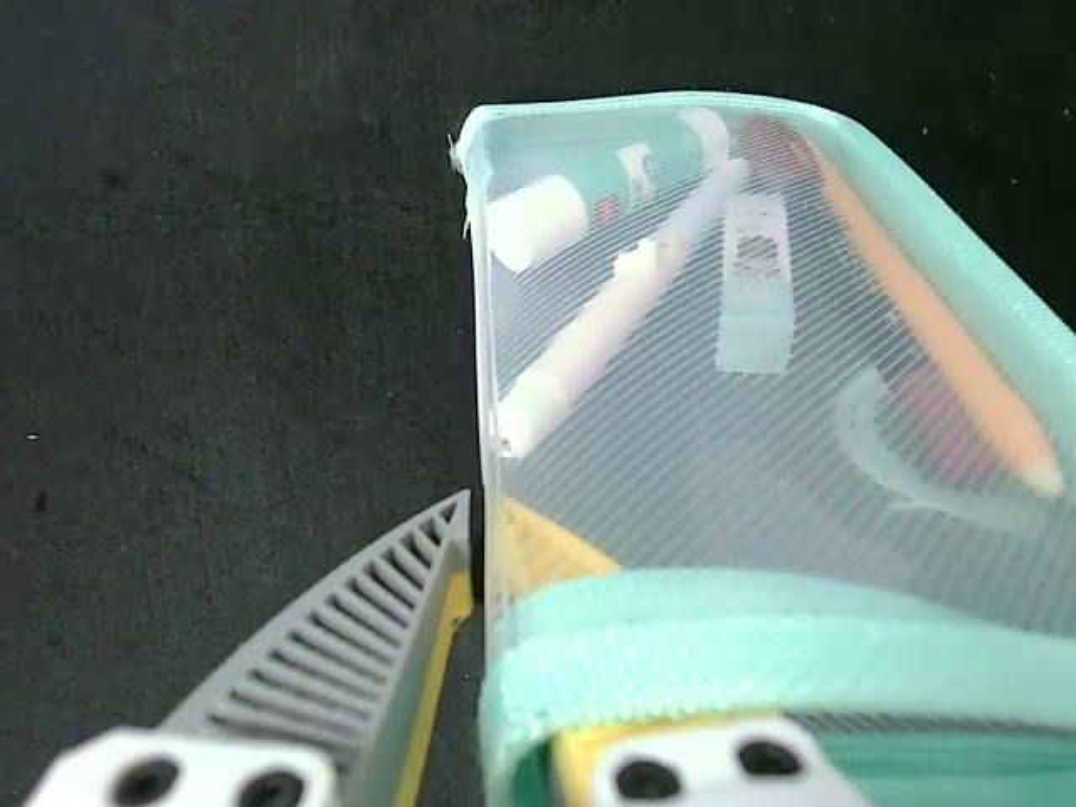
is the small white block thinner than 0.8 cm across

no

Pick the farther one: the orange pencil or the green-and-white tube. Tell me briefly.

The green-and-white tube, by depth.

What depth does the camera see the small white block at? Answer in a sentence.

Its depth is about 23.0 cm.

